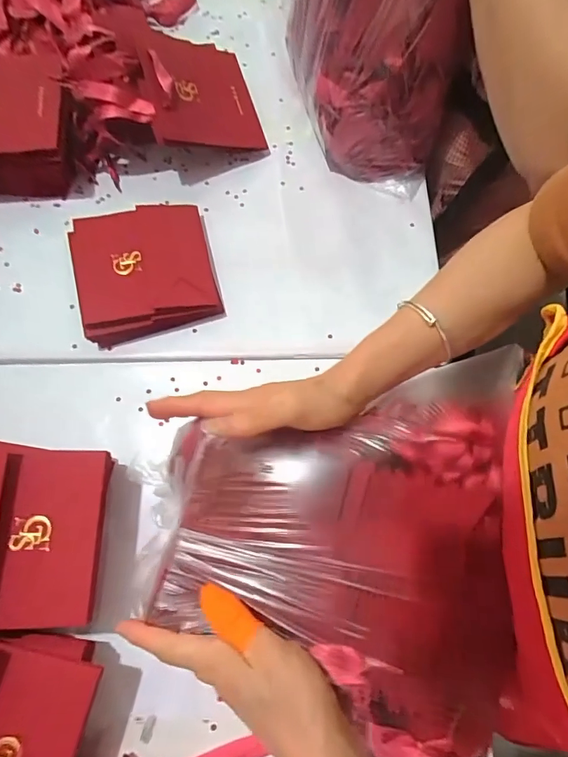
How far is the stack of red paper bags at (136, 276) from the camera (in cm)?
48.4
